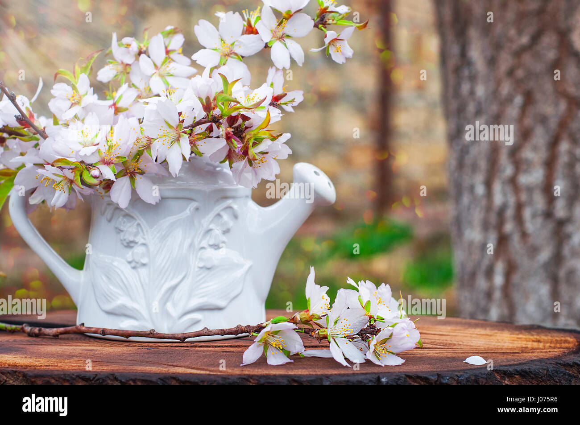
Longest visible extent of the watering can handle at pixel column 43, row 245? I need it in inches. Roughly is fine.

3 inches

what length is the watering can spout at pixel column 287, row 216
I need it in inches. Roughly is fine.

3 inches

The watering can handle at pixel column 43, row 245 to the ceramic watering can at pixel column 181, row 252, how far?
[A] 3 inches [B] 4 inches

[B] 4 inches

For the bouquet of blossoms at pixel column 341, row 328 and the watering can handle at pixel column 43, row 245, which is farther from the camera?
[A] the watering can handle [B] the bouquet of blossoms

[A] the watering can handle

